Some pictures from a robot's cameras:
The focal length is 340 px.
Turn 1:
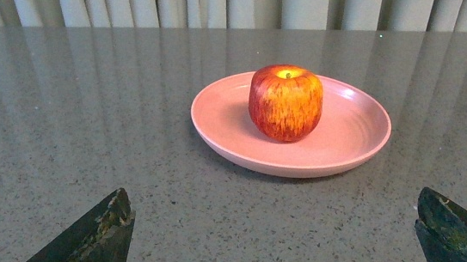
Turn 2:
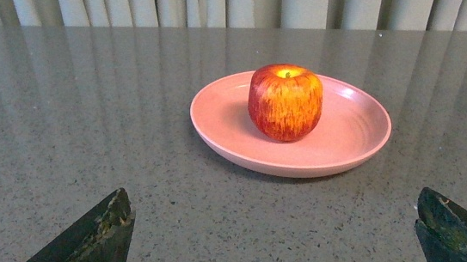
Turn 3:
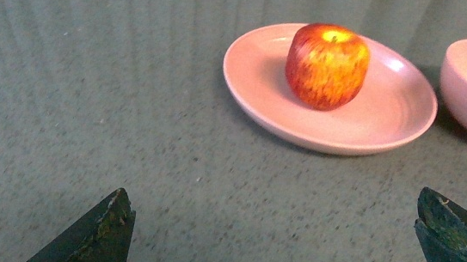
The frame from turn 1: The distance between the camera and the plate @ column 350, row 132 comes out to 34.8 centimeters.
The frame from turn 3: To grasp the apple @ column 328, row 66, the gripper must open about 6.7 centimeters.
